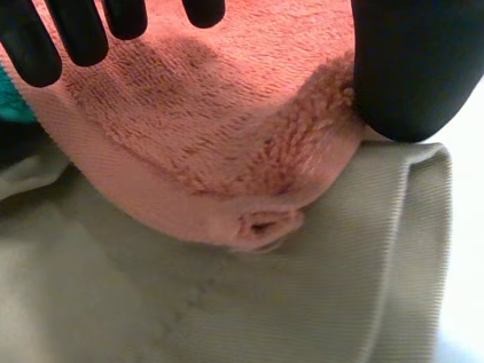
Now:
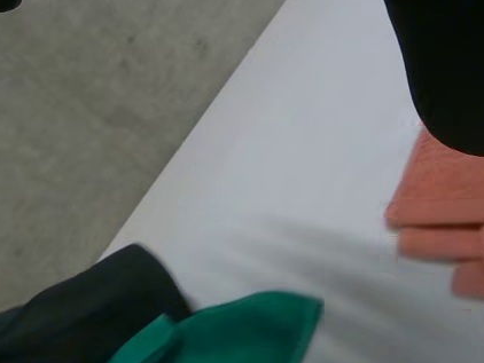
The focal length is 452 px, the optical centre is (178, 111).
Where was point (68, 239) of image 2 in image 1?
out of view
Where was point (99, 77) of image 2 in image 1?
out of view
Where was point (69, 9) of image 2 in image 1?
out of view
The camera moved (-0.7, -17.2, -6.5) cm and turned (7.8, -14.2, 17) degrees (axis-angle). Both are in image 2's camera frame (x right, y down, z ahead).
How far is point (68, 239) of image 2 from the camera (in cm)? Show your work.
Same point in image 1: out of view, so can't triangulate
Depth by eye ≈ 64.8 cm
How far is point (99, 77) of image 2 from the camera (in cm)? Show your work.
Same point in image 1: out of view, so can't triangulate
Depth by eye ≈ 68.2 cm
